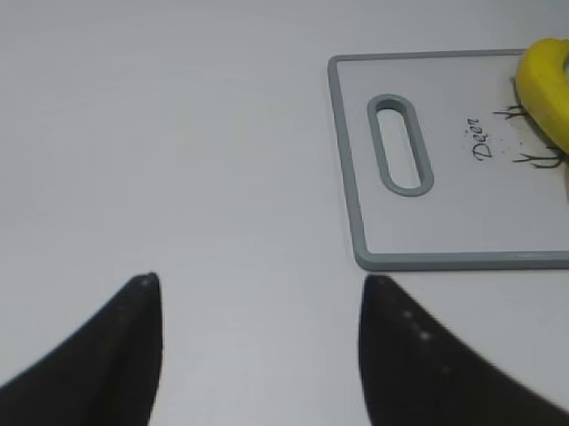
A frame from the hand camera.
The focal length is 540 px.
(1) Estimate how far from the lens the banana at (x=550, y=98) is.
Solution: About 42.9 centimetres from the camera.
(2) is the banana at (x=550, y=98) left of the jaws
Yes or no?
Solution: No.
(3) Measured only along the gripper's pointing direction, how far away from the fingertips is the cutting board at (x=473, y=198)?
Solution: Around 27.3 centimetres to go.
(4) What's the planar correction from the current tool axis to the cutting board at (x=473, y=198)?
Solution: Go 16.2 centimetres to the right and 9.0 centimetres down.
